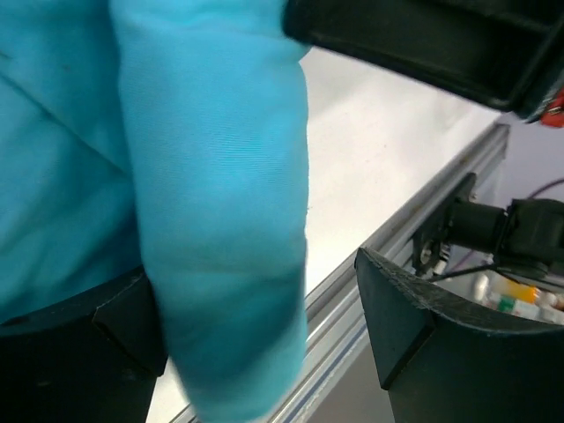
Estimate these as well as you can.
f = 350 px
**Give me the range from the camera to the surface at (473, 238).
[A] 43.4 cm [B] 149.2 cm [C] 80.4 cm**
[A]

**Kindly provide the distance between the surface at (57, 25) and the roll at pixel (211, 203).
[A] 3.7 cm [B] 7.2 cm**
[B]

**Camera distance of the surface at (57, 25)?
[A] 21.9 cm [B] 10.5 cm**
[B]

